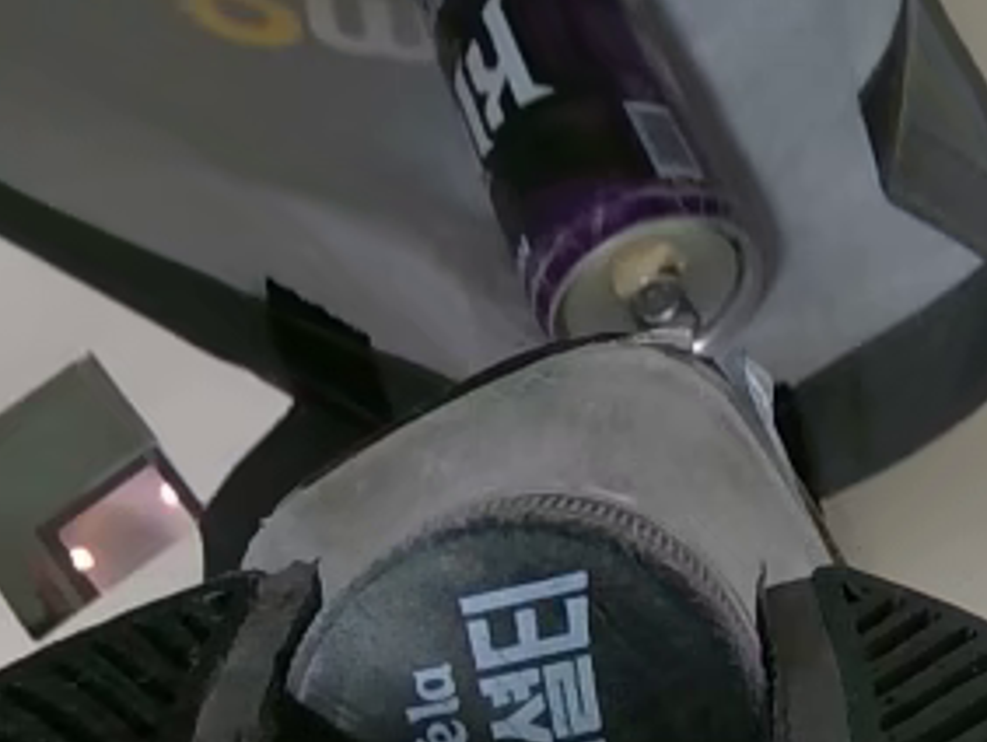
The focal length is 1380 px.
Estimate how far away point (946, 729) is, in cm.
9.4
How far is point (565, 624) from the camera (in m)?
0.10
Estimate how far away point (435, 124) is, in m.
0.38
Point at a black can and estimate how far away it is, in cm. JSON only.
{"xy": [617, 218], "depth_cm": 31.4}
